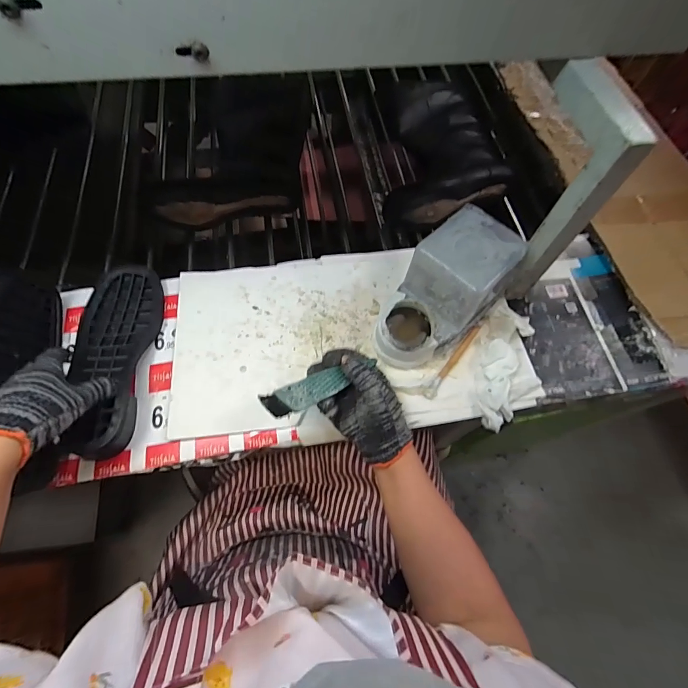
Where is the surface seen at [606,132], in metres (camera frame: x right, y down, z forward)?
(0.244, -0.196, 0.347)

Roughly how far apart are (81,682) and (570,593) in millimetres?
1289

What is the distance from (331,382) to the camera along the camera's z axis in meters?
0.404

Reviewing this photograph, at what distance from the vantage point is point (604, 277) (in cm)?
57.7

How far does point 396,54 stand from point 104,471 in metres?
0.635

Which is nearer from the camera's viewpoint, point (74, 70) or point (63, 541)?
point (74, 70)

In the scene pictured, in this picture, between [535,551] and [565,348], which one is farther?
[535,551]

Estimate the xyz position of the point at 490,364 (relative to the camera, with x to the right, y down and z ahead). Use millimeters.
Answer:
(193, 26, 491)

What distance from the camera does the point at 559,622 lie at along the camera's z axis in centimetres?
105.5

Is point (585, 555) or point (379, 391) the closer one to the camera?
point (379, 391)

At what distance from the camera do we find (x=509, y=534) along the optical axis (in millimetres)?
1147

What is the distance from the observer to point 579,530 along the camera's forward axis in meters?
1.154

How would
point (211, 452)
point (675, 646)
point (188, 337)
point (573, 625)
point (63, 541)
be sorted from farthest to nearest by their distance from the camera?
point (675, 646) → point (573, 625) → point (63, 541) → point (188, 337) → point (211, 452)

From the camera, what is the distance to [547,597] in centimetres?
108.8

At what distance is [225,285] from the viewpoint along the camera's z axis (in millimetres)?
536

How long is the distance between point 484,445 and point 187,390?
40.27 inches

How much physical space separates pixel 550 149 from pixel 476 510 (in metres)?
1.007

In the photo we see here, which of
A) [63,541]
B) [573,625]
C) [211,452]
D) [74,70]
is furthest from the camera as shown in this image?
[573,625]

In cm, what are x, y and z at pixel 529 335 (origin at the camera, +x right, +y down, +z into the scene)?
(25.6, -1.1, 51.5)

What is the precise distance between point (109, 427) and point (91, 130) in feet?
2.144

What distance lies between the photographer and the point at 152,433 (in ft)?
1.464

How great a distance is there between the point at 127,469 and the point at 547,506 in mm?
1208

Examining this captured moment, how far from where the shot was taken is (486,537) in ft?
3.792
